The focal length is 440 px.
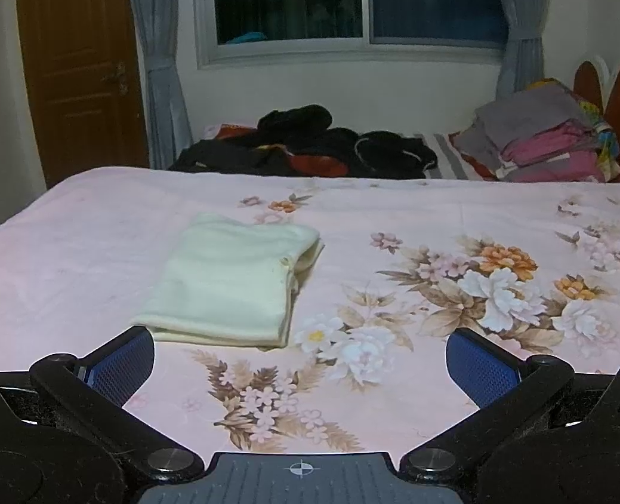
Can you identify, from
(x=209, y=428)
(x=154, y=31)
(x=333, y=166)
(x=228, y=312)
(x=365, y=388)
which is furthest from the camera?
(x=154, y=31)

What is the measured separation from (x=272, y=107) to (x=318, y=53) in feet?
1.241

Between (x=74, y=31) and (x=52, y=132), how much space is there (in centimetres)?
67.2

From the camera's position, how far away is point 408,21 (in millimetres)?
2058

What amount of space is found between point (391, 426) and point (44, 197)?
87.4 cm

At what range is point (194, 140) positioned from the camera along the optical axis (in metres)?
2.370

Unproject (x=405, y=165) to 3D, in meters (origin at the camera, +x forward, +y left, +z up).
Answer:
(1.619, -0.358, 0.322)

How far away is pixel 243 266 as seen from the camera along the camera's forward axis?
0.607m

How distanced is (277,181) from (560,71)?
194.2 centimetres

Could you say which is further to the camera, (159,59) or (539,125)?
(159,59)

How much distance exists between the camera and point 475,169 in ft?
5.711

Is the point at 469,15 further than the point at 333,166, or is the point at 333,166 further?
the point at 469,15

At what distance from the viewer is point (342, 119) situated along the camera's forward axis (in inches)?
89.38

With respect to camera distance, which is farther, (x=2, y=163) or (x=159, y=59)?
(x=2, y=163)

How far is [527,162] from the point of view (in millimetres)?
1572

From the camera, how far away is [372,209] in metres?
0.801

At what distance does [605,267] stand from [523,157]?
3.657 feet

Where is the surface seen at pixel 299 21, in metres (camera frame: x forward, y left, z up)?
(2.120, 0.053, 1.210)

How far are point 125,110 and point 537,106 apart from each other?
217.3 cm

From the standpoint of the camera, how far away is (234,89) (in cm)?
224.4

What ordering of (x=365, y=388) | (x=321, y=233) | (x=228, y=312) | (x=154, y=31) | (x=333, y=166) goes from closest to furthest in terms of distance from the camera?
(x=365, y=388) < (x=228, y=312) < (x=321, y=233) < (x=333, y=166) < (x=154, y=31)

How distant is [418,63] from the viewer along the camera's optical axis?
2103 millimetres

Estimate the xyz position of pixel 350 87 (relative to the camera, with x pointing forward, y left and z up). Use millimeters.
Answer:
(2198, -214, 851)
